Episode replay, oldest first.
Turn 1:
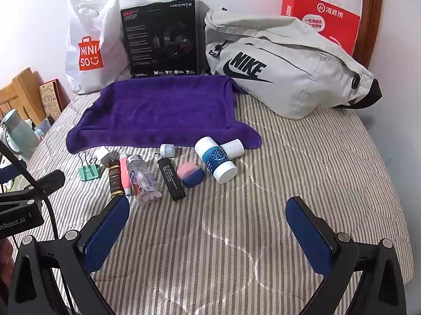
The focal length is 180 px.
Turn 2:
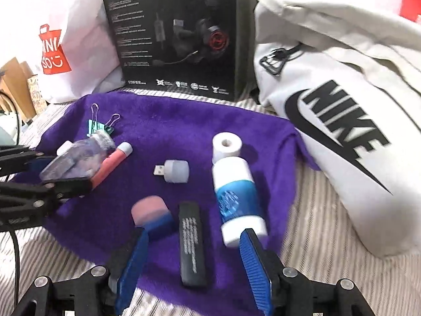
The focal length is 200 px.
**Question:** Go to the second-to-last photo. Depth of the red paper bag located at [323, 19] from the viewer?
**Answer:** The red paper bag located at [323, 19] sits 33.0 centimetres from the camera.

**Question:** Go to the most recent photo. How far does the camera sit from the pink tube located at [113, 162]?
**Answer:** The pink tube located at [113, 162] lies at roughly 22.7 centimetres from the camera.

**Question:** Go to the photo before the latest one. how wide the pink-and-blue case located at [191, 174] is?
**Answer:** The width across the pink-and-blue case located at [191, 174] works out to 3.6 centimetres.

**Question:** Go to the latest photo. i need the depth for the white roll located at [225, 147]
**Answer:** The distance from the camera to the white roll located at [225, 147] is 19.8 centimetres.

